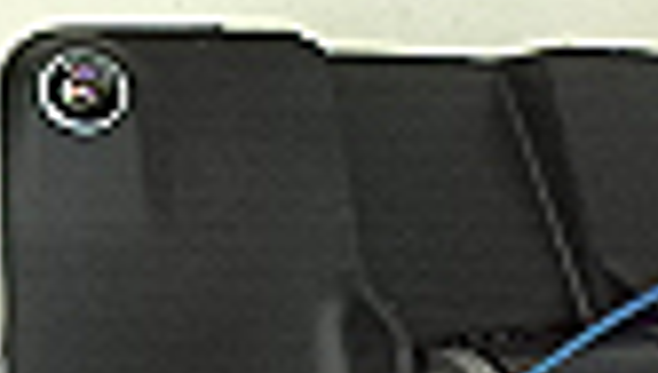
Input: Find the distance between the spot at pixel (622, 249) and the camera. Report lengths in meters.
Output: Approximately 0.57 m.
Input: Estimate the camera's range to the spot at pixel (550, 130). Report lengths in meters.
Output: Approximately 0.60 m.
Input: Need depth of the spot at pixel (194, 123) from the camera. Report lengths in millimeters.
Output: Approximately 466 mm.
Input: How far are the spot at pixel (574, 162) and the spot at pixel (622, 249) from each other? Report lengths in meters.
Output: Approximately 0.08 m.
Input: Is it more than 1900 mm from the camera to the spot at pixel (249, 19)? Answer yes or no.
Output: No.
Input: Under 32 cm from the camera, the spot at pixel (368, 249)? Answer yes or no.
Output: No.
